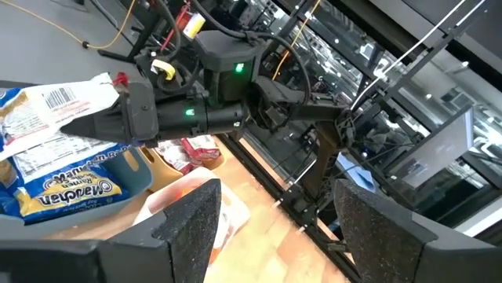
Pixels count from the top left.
Along where the gripper points, the separation between its tips and the blue-yellow packet @ (54, 149) is 15.9 cm.
To line the gripper up with the blue-yellow packet @ (54, 149), it needs to move 22.8 cm left.
